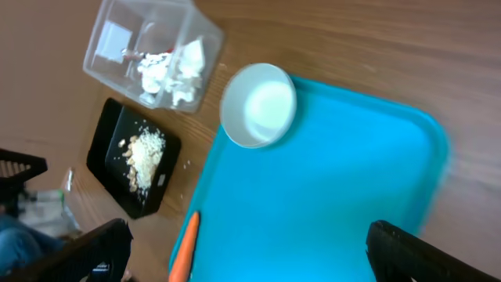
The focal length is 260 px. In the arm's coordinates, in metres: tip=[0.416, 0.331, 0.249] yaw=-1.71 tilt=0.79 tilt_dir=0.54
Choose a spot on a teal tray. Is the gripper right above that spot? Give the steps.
Teal tray: at (291, 197)
Going straight down, the gripper lands at: (361, 198)
Gap right in the picture ≈ -0.093 m
Gap up in the picture ≈ -0.002 m
Picture right, in the arm's axes = (cos(yaw), sin(yaw)) = (cos(-1.71), sin(-1.71)) = (-0.139, -0.990)
Picture up, in the arm's axes = (-sin(yaw), cos(yaw)) = (0.990, -0.139)
Move = gap right · picture right + gap up · picture up = -0.093 · (-0.139, -0.990) + (-0.002) · (0.990, -0.139) = (0.011, 0.092) m
Goal = tip + move = (0.416, 0.331) + (0.011, 0.092) = (0.427, 0.423) m
Length of the move = √(0.011² + 0.092²) = 0.093 m
Lined up (within 0.02 m)? 0.093 ≥ 0.02, so no
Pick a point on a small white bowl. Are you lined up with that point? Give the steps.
Small white bowl: at (260, 100)
Going straight down, the gripper lands at: (361, 198)
Gap right in the picture ≈ -0.140 m
Gap up in the picture ≈ 0.145 m
Picture right, in the arm's axes = (cos(yaw), sin(yaw)) = (cos(-1.71), sin(-1.71)) = (-0.139, -0.990)
Picture up, in the arm's axes = (-sin(yaw), cos(yaw)) = (0.990, -0.139)
Move = gap right · picture right + gap up · picture up = -0.140 · (-0.139, -0.990) + 0.145 · (0.990, -0.139) = (0.163, 0.118) m
Goal = tip + move = (0.416, 0.331) + (0.163, 0.118) = (0.579, 0.449) m
Length of the move = √(0.163² + 0.118²) = 0.201 m
Lined up (within 0.02 m)? 0.201 ≥ 0.02, so no
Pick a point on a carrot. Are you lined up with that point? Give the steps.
Carrot: at (182, 266)
Going straight down, the gripper lands at: (361, 198)
Gap right in the picture ≈ -0.283 m
Gap up in the picture ≈ -0.123 m
Picture right, in the arm's axes = (cos(yaw), sin(yaw)) = (cos(-1.71), sin(-1.71)) = (-0.139, -0.990)
Picture up, in the arm's axes = (-sin(yaw), cos(yaw)) = (0.990, -0.139)
Move = gap right · picture right + gap up · picture up = -0.283 · (-0.139, -0.990) + (-0.123) · (0.990, -0.139) = (-0.082, 0.297) m
Goal = tip + move = (0.416, 0.331) + (-0.082, 0.297) = (0.334, 0.628) m
Length of the move = √((-0.082)² + 0.297²) = 0.308 m
Lined up (within 0.02 m)? 0.308 ≥ 0.02, so no
